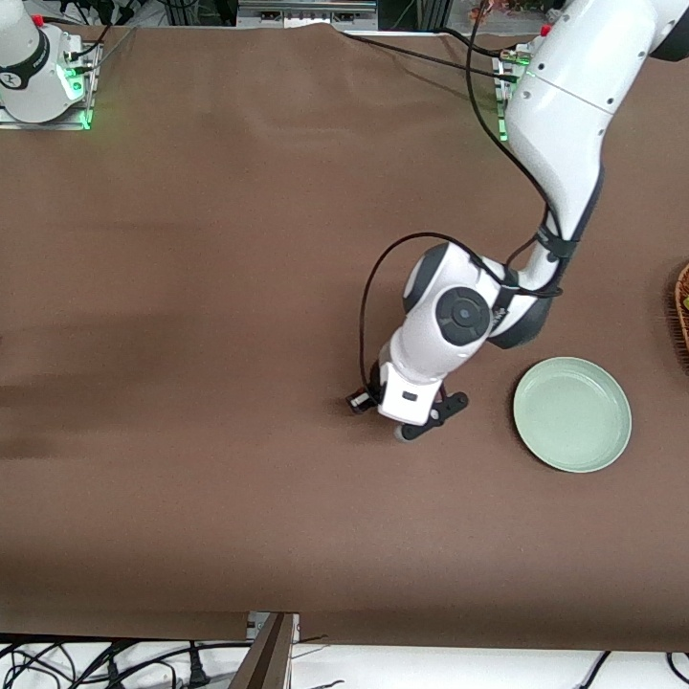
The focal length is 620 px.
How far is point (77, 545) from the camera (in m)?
0.999
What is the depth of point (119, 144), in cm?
124.6
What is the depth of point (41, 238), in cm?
117.9
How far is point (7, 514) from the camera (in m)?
1.018
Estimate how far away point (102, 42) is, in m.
1.313
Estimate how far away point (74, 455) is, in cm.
104.3
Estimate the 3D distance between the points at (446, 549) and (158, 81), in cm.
105.8
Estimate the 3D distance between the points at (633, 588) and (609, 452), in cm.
21.3
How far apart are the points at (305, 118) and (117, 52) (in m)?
0.430
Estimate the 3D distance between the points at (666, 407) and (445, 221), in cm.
50.4
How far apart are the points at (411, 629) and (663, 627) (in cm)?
39.2
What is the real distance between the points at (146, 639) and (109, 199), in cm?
78.3
